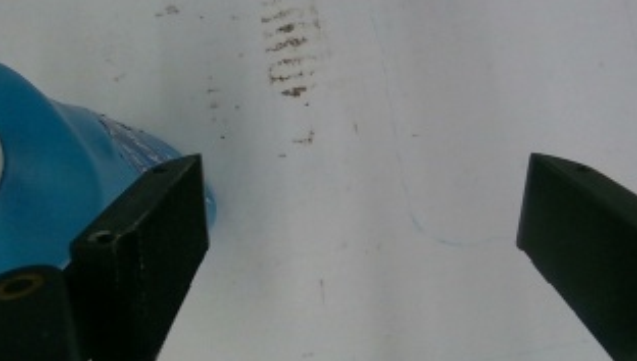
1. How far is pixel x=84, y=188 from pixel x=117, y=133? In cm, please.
about 6.4 cm
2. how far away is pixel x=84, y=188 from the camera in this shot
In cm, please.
about 14.0 cm
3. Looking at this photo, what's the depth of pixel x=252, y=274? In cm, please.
about 28.6 cm
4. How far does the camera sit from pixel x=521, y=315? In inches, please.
about 11.2 in
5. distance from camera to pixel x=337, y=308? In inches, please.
about 11.2 in
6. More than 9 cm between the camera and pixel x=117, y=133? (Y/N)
Y
